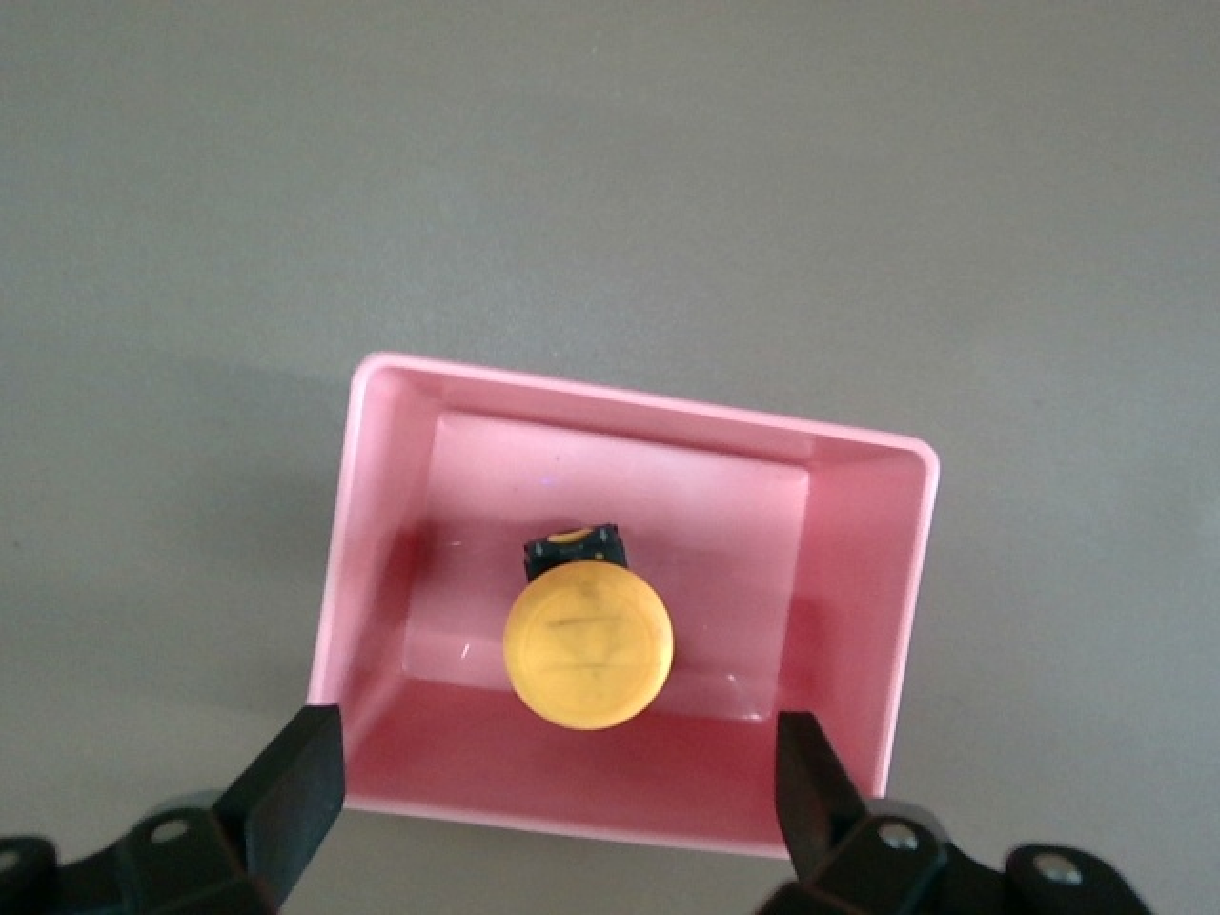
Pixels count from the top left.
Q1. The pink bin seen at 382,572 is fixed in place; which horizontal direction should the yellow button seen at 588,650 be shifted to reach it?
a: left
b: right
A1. a

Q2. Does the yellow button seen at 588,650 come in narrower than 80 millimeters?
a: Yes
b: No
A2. a

